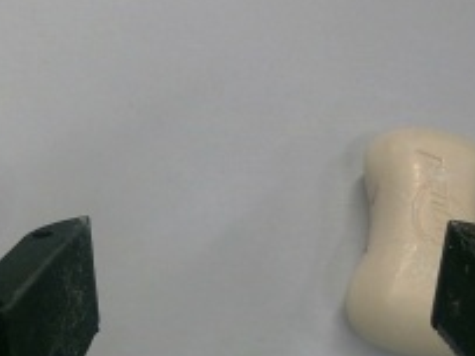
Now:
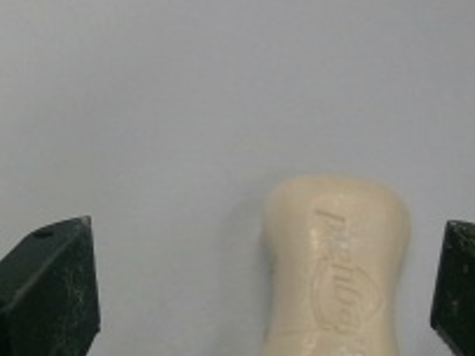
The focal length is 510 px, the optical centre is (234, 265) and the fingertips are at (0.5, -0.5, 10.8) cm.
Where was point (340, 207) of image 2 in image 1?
[438, 150]
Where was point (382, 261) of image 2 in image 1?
[472, 194]
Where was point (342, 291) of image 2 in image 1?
[438, 213]
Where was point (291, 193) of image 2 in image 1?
[395, 138]
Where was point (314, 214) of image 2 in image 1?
[416, 153]
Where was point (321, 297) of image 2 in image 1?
[420, 215]
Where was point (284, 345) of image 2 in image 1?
[387, 250]
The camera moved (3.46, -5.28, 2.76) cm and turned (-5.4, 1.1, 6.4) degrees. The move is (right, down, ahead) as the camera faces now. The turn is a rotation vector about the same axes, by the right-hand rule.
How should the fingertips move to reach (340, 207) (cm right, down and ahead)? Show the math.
Same point in image 1: (438, 150)
Lens distortion: small
Corrected for the turn = (438, 150) rotated by (5.4, -1.1, -6.4) degrees = (415, 77)
Parallax in y = 77 - 207 = -130 px
Pixels from centre = 77 - 265 = -188 px
Depth = (focal length · move down - pixels from centre · move ahead) / parallax = (510 · (-5.28) - (-188) · 2.76) / (-130) = (-2692.8 - (-518.88)) / (-130) = -2173.92 / (-130) = 16.7 cm
Right of the camera = (x - centre x) · depth / focal length = (340 - 234) · 16.7 / 510 = 3.5 cm
Down from the camera = (y - centre y) · depth / focal length = (207 - 265) · 16.7 / 510 = -1.9 cm
From the fingertips = (right, down, depth) - fingertips = (3.5, -1.9, 16.7) - (0.5, -0.5, 10.8) = (3.0, -1.4, 5.9) cm
Would the fingertips close on that exact spot? no
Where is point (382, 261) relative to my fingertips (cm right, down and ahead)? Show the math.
Same point in image 1: (472, 194)
Lens distortion: small
Corrected for the turn = (472, 194) rotated by (5.4, -1.1, -6.4) degrees = (453, 119)
Parallax in y = 119 - 261 = -142 px
Pixels from centre = 119 - 265 = -146 px
Depth = (focal length · move down - pixels from centre · move ahead) / parallax = (510 · (-5.28) - (-146) · 2.76) / (-142) = (-2692.8 - (-402.96)) / (-142) = -2289.84 / (-142) = 16.1 cm
Right of the camera = (x - centre x) · depth / focal length = (382 - 234) · 16.1 / 510 = 4.7 cm
Down from the camera = (y - centre y) · depth / focal length = (261 - 265) · 16.1 / 510 = -0.1 cm
From the fingertips = (right, down, depth) - fingertips = (4.7, -0.1, 16.1) - (0.5, -0.5, 10.8) = (4.2, 0.4, 5.3) cm
Would the fingertips close on that exact spot? no
